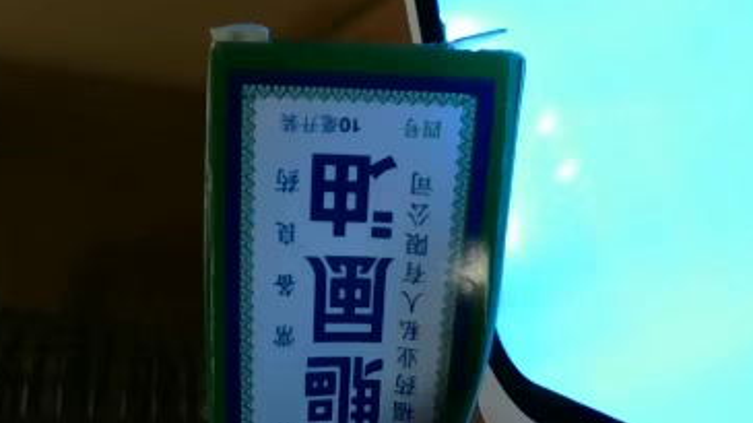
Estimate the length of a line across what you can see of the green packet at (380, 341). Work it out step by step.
Real span ≈ 2.8 cm
Endpoints: (208, 337), (487, 345)
Apparent span = √((487 - 208)² + (345 - 337)²) = 279 px
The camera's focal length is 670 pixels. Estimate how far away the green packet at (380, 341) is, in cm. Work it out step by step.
Depth = focal length · real span / apparent span = 670 · 2.8 / 279 = 6.7 cm
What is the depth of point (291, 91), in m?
0.061
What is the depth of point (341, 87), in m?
0.061
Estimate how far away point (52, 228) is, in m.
0.813
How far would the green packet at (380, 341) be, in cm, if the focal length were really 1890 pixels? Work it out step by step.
Depth = focal length · real span / apparent span = 1890 · 2.8 / 279 = 19.0 cm
